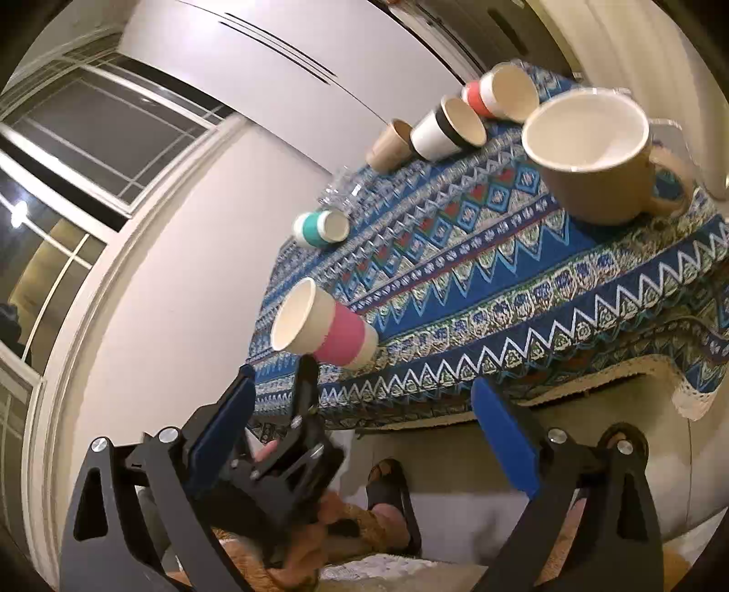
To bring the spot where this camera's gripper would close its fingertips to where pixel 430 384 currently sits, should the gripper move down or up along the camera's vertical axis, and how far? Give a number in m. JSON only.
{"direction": "down", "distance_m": 0.030}

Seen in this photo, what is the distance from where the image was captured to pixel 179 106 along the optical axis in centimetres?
105.6

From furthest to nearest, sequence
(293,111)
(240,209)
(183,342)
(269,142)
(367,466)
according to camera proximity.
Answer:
(269,142)
(293,111)
(240,209)
(183,342)
(367,466)

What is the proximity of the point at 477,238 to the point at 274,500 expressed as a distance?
269 millimetres

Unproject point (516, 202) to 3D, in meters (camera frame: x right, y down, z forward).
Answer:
(0.144, -0.093, 0.219)

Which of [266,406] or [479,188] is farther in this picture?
[266,406]

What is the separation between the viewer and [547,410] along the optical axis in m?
0.43

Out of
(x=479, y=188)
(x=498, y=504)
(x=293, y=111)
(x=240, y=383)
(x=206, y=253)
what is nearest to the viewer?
(x=240, y=383)

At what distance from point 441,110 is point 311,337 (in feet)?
0.97

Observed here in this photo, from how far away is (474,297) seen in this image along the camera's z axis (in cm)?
21.9

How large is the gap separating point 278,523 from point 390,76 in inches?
66.78

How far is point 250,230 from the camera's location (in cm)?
114.5

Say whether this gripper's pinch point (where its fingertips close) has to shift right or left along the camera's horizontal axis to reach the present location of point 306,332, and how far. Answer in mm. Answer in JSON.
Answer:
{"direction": "left", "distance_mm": 48}

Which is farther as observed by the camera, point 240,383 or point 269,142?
point 269,142

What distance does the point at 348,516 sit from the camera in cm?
21.0

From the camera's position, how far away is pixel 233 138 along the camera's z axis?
1256mm

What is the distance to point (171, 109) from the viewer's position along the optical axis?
1.02 meters

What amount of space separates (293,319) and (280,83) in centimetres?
158.6

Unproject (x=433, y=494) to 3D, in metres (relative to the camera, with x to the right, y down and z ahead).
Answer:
(0.172, 0.456, 0.536)

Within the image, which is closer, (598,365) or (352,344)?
(598,365)

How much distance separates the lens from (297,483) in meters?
0.14

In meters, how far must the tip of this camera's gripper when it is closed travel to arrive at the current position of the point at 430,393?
0.12

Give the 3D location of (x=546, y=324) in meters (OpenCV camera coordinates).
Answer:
(0.125, 0.015, 0.159)

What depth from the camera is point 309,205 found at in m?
1.48

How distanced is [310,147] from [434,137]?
1516 mm

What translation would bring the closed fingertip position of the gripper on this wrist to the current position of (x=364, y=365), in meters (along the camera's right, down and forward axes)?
(0.002, 0.029, 0.158)

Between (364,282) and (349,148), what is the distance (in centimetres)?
149.9
